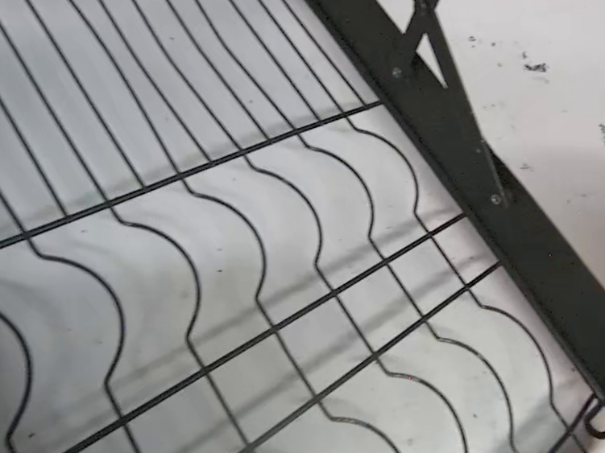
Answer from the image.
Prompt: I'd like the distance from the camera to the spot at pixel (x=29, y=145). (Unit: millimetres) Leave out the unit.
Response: 286

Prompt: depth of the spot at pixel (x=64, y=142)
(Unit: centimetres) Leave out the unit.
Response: 29.6

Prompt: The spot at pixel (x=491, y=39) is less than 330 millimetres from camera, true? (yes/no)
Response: No

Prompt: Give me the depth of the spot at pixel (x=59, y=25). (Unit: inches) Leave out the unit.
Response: 13.1

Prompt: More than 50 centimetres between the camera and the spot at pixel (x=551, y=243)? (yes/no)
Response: No

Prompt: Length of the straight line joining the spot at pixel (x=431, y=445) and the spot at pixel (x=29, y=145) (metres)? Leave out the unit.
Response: 0.232

